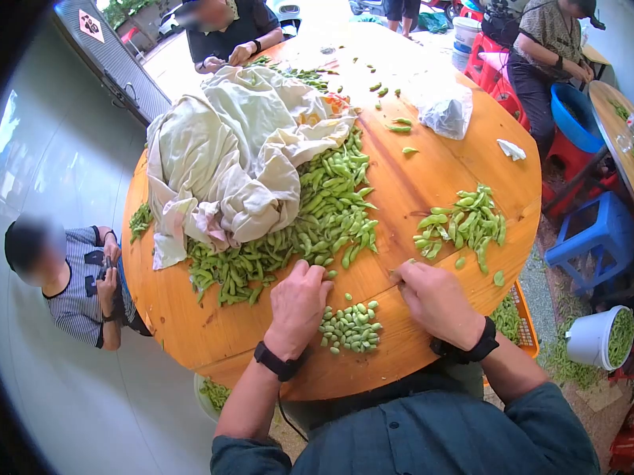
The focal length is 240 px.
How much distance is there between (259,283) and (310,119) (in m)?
0.333

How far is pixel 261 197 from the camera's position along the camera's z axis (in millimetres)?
347

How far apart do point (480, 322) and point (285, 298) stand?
256 mm

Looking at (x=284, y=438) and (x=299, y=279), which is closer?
(x=299, y=279)

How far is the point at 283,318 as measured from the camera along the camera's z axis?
12.02 inches

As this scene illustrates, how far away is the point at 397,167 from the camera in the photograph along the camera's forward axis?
430 mm

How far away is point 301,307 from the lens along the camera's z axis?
304mm

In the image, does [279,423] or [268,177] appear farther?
[279,423]

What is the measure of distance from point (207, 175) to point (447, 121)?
455 mm

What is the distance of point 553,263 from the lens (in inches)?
33.78

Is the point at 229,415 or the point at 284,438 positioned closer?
the point at 229,415

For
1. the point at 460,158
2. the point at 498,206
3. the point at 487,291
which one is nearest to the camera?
the point at 487,291

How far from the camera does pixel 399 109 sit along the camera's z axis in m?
0.481

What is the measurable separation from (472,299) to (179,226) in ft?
1.673

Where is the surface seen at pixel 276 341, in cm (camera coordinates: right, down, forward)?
(-5.6, 13.5, 29.4)

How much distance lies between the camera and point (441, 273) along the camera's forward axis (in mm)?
270

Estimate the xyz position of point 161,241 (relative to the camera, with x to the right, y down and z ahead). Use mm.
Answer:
(-371, 10, 493)

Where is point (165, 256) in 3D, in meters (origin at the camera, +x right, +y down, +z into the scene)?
(-0.364, 0.045, 0.502)

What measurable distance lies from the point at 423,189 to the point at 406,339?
258mm

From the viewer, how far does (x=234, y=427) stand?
0.246m

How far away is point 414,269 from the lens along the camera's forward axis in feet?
0.925

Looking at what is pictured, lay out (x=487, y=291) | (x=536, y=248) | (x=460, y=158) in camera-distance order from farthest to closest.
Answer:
(x=536, y=248), (x=460, y=158), (x=487, y=291)

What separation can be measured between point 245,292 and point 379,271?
235 mm
